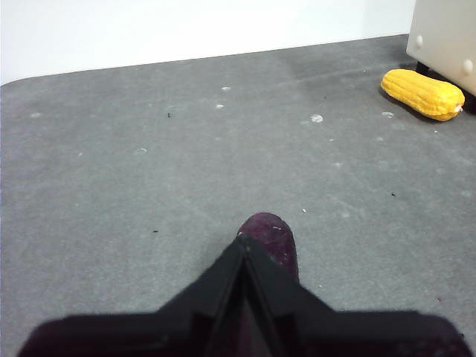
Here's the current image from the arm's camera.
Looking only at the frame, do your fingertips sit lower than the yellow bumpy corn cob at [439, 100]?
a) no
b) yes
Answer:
b)
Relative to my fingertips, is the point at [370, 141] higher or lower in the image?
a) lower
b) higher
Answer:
b)
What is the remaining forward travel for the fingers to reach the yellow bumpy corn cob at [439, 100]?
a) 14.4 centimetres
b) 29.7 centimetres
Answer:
b)
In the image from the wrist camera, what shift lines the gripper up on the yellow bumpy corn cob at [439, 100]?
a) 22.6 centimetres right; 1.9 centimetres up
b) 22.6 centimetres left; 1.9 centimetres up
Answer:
a)
